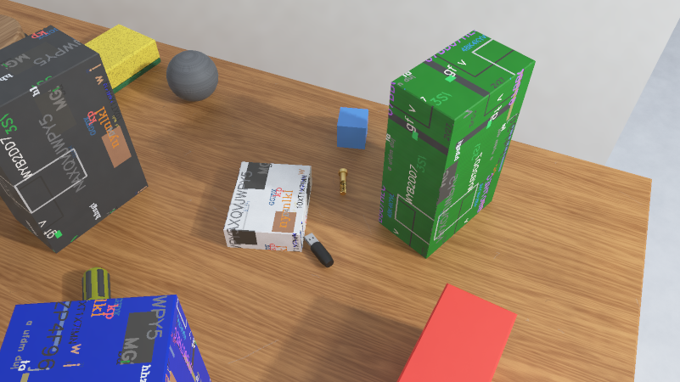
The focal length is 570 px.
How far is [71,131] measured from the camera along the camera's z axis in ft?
1.52

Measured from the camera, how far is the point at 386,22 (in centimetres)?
93.8

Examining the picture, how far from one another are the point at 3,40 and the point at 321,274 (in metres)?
0.39

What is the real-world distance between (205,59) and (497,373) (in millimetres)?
436

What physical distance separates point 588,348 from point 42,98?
46.8 cm

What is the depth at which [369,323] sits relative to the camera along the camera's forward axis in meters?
0.47

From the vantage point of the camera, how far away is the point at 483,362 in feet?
1.20

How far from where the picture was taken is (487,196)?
0.54 meters

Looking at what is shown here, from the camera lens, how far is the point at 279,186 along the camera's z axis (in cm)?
53.3

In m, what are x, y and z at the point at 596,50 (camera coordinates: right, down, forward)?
(0.375, -0.205, 0.827)

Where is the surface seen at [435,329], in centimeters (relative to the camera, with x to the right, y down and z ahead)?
(6.4, 9.3, 38.0)

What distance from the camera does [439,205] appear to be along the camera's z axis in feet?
1.50

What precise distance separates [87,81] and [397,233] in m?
0.29

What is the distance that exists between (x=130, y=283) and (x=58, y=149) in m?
0.13

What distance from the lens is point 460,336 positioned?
37.7cm

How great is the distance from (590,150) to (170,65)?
2.274 feet

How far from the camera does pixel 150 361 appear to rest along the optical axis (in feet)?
0.72

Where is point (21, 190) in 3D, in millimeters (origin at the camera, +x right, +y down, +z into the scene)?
(-253, 0, 453)
